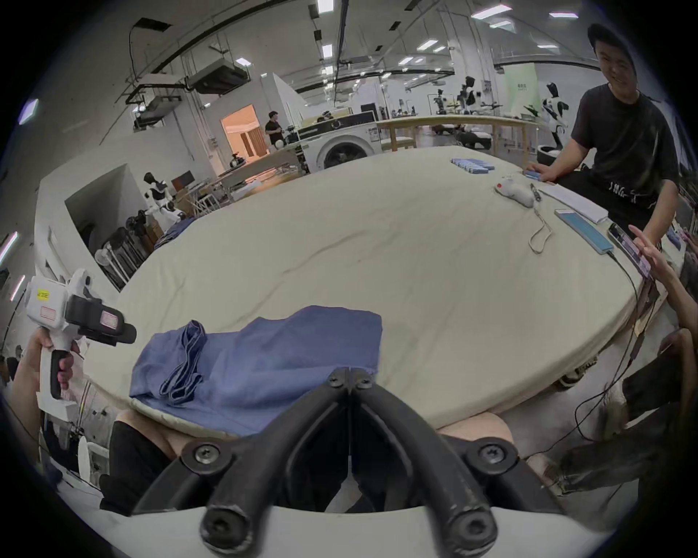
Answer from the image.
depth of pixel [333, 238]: 16.0 in.
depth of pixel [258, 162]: 53.8 in.
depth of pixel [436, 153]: 32.7 in.
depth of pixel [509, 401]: 5.7 in.
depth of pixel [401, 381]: 7.1 in.
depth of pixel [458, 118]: 45.7 in.
